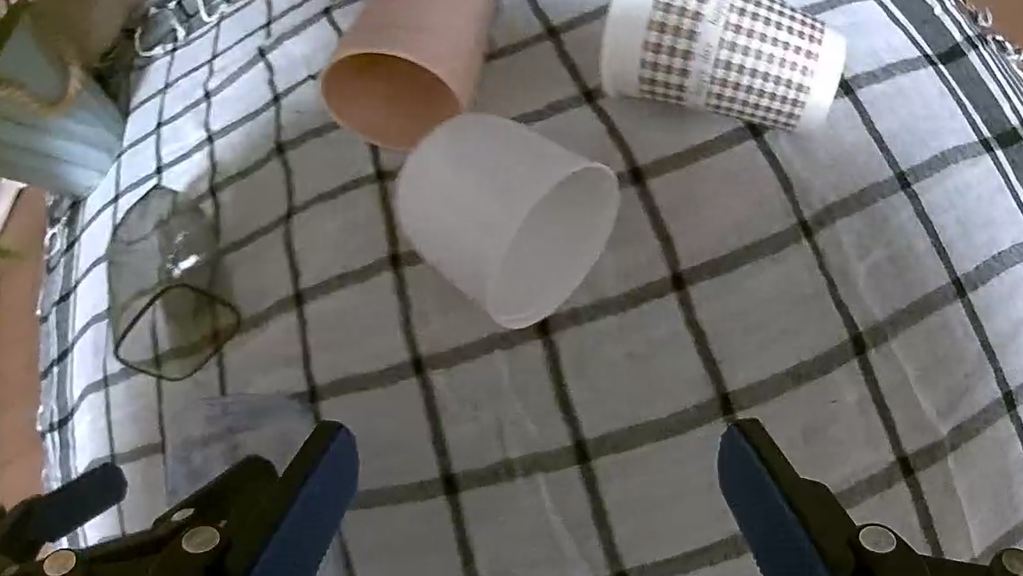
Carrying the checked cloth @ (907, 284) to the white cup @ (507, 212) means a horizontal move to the left in the frame.
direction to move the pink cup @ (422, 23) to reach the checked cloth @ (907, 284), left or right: right
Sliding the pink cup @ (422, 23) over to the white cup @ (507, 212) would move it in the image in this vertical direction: down.
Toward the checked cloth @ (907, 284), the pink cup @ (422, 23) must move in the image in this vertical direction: down.
